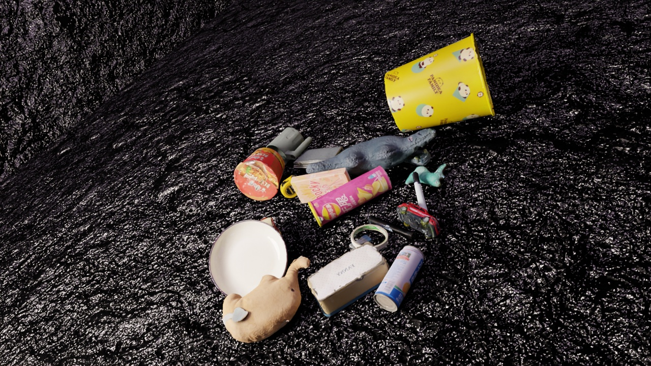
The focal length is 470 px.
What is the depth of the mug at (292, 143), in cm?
148.6
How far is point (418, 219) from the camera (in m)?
1.038
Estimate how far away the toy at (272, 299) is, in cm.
101.1
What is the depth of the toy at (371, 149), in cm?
125.4
